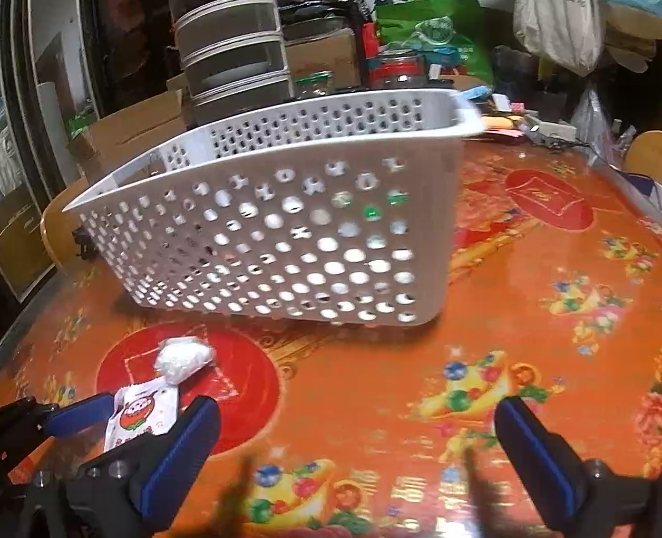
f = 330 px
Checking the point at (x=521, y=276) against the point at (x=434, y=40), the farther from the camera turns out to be the point at (x=434, y=40).
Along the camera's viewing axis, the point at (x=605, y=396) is 13 centimeters out.
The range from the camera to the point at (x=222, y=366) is 21 centimeters.
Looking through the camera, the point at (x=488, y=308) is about 21 centimeters away.
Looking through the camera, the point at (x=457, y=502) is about 11 centimeters away.
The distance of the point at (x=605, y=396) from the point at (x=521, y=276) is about 12 centimeters.
